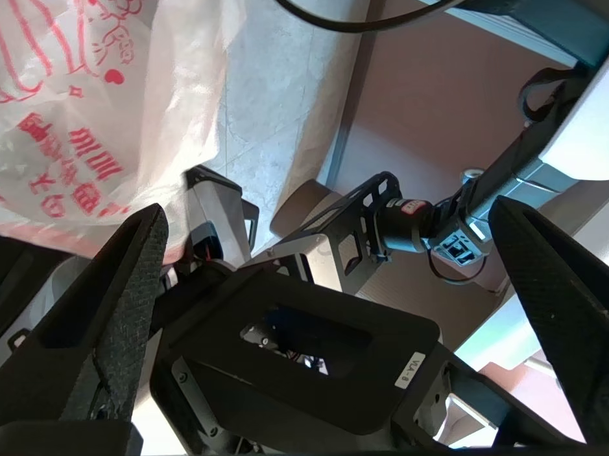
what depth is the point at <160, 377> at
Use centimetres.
41.3

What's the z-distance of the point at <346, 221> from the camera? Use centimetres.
64.2

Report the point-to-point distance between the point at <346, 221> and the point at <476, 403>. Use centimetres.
33.8

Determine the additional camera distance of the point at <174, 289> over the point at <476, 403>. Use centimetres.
21.6

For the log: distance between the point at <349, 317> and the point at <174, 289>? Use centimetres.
27.2

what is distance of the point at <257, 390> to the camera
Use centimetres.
37.3

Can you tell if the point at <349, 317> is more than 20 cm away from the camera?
yes

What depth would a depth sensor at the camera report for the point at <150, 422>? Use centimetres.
40.4

